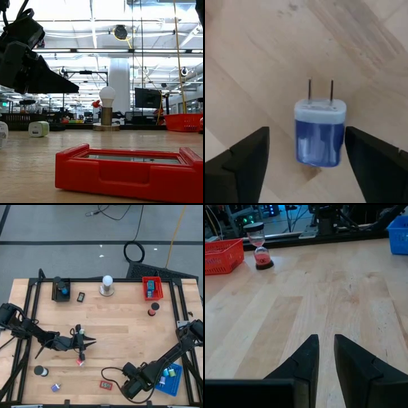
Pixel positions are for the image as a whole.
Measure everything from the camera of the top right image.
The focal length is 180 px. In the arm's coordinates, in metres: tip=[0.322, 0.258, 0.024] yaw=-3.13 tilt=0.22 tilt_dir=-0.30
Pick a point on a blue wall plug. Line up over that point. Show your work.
Blue wall plug: at (319, 132)
Going straight down, the gripper lands at: (306, 133)
Offset right in the image ≈ 0.008 m
Offset up in the image ≈ 0.007 m
Image right, in the arm's axes = (cos(yaw), sin(yaw)) = (cos(-3.13), sin(-3.13)) = (-1.000, -0.012)
Image up, in the arm's axes = (-sin(yaw), cos(yaw)) = (0.012, -1.000)
Move = offset right * image right + offset up * image up = 0.008 * (-1.000, -0.012) + 0.007 * (0.012, -1.000) = (-0.008, -0.007) m
Goal = tip + move = (0.322, 0.258) + (-0.008, -0.007) = (0.314, 0.251) m
Distance to move = sqrt((-0.008)^2 + (-0.007)^2) = 0.011 m
Lined up already (within 0.02 m)? 0.011 < 0.02, so yes
